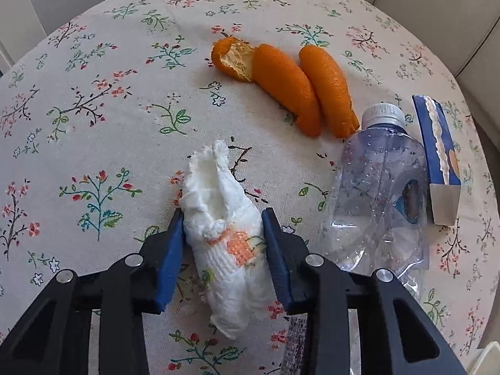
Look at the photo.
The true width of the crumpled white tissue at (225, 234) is 3.4 centimeters.
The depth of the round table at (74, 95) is 16.5 centimeters.
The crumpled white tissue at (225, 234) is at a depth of 10.0 centimeters.
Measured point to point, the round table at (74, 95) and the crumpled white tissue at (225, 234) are 16.4 centimeters apart.
